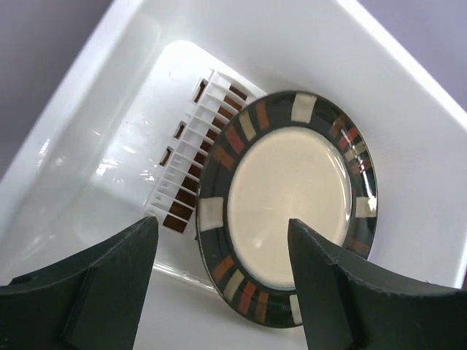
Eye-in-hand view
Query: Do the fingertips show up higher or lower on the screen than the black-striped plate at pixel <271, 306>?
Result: In the picture, the fingertips appear higher than the black-striped plate at pixel <271, 306>.
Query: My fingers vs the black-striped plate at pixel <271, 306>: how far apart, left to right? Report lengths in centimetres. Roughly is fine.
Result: 4 centimetres to the right to line up with the black-striped plate at pixel <271, 306>.
